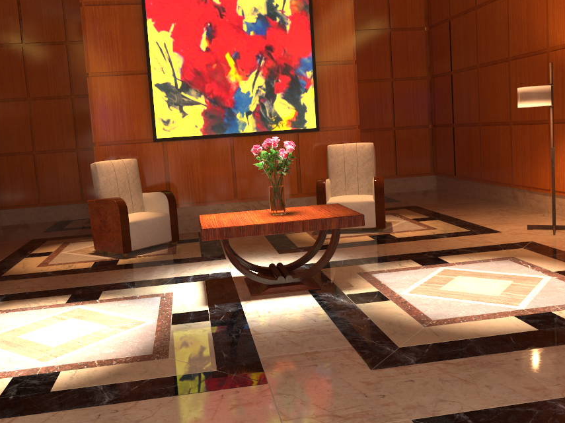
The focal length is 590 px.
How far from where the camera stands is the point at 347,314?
371 centimetres

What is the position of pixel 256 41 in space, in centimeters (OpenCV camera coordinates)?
(-31, -202, 687)

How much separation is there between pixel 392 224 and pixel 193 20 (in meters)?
3.32

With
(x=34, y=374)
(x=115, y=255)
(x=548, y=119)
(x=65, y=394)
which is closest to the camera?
(x=65, y=394)

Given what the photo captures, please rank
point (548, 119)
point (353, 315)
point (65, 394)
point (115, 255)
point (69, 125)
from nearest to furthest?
point (65, 394) < point (353, 315) < point (115, 255) < point (548, 119) < point (69, 125)

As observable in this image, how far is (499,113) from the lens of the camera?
762cm

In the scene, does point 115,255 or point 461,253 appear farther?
point 115,255

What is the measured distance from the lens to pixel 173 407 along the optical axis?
8.55ft

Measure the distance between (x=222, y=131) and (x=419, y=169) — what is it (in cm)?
414

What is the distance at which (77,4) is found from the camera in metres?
8.57

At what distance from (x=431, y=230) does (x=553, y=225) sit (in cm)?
118

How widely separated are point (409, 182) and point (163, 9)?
5076mm

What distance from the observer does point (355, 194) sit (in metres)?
6.73

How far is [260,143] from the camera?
7.10 meters

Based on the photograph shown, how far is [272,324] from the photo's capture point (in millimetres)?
3614

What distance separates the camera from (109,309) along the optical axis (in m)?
4.15

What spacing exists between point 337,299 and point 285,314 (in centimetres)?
43

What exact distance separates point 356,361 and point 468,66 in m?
6.44

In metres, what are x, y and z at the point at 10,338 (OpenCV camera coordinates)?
(-1.69, 0.79, 3.67)

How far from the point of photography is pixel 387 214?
24.7 feet

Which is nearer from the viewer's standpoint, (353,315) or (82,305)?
(353,315)

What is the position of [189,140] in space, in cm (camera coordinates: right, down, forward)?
(-111, -84, 696)

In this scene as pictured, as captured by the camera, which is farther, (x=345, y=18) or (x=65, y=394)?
(x=345, y=18)
